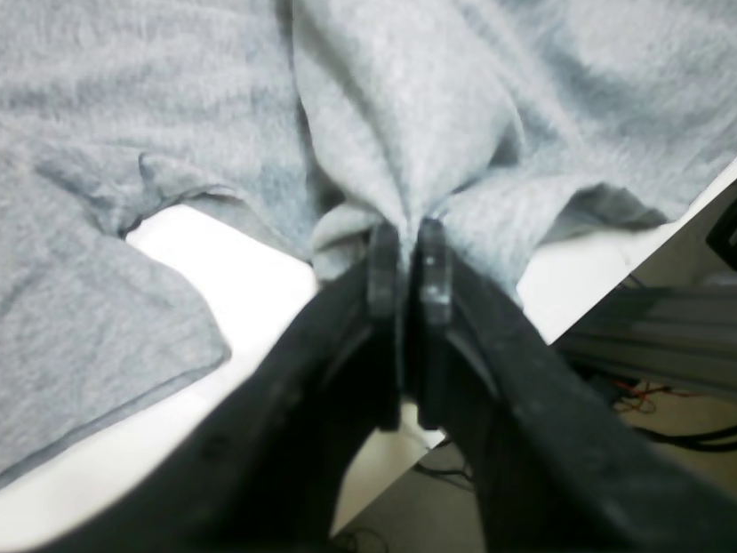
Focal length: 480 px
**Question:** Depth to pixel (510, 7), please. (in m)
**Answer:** 0.219 metres

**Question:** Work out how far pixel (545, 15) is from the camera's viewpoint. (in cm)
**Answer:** 22.0 centimetres

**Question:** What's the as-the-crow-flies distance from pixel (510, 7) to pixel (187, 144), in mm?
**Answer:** 156 millimetres

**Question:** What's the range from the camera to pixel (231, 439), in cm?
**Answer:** 6.4 centimetres

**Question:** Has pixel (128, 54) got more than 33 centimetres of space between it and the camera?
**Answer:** No

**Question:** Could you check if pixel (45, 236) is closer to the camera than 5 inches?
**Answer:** No

